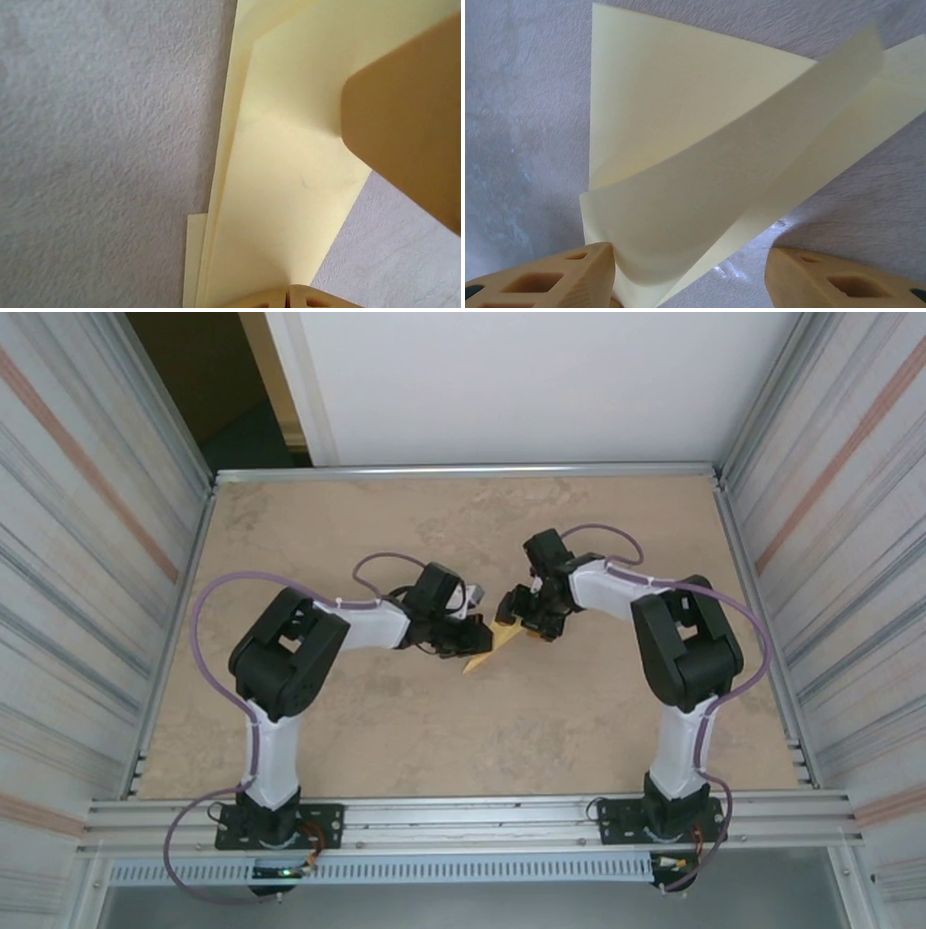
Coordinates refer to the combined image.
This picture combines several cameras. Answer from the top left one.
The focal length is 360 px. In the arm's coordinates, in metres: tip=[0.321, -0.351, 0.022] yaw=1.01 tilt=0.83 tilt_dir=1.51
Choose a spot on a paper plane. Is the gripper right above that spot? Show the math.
Paper plane: at (285, 182)
Going straight down, the gripper lands at: (274, 296)
Gap right in the image ≈ -0.001 m
Gap up in the image ≈ 0.031 m
Image right, in the arm's axes = (cos(yaw), sin(yaw)) = (cos(1.01), sin(1.01)) = (0.532, 0.847)
Image up, in the arm's axes = (-sin(yaw), cos(yaw)) = (-0.847, 0.532)
Move = gap right · image right + gap up · image up = -0.001 · (0.532, 0.847) + 0.031 · (-0.847, 0.532) = (-0.027, 0.016) m
Target = tip + move = (0.321, -0.351) + (-0.027, 0.016) = (0.294, -0.335) m
Length of the move = √((-0.027)² + 0.016²) = 0.031 m
Lined up (within 0.02 m)? 0.031 ≥ 0.02, so no
